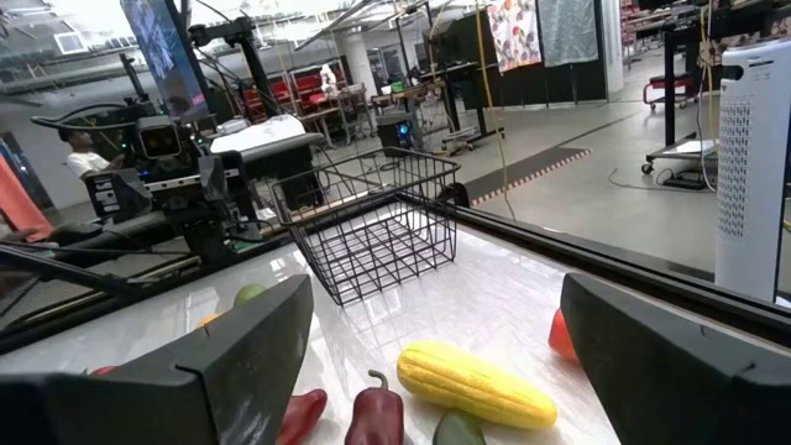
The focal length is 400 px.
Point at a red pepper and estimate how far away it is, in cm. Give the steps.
Pixel: (377, 422)
Edge pixels: (354, 407), (402, 407)
Apparent size = 402 − 354 = 48 px
Real size ≈ 3.2 cm
Depth = focal length × real size / apparent size = 400 × 3.2 / 48 = 26.7 cm
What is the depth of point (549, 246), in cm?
47.3
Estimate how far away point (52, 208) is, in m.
4.203
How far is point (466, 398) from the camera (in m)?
0.274
